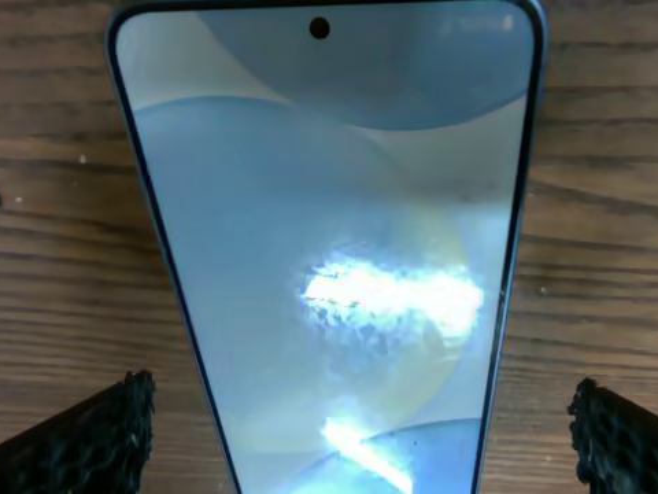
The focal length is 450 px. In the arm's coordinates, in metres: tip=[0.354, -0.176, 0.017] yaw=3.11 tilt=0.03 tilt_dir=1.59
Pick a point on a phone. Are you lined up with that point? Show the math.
Phone: pixel (331, 117)
Going straight down, the gripper lands at: (363, 354)
Offset right in the image ≈ -0.006 m
Offset up in the image ≈ 0.058 m
Image right, in the arm's axes = (cos(yaw), sin(yaw)) = (cos(3.11), sin(3.11)) = (-1.000, 0.032)
Image up, in the arm's axes = (-sin(yaw), cos(yaw)) = (-0.032, -1.000)
Move = offset right * image right + offset up * image up = -0.006 * (-1.000, 0.032) + 0.058 * (-0.032, -1.000) = (0.004, -0.058) m
Goal = tip + move = (0.354, -0.176) + (0.004, -0.058) = (0.358, -0.234) m
Length of the move = sqrt(0.004^2 + (-0.058)^2) = 0.058 m
Lined up (within 0.02 m)? 0.058 >= 0.02, so no
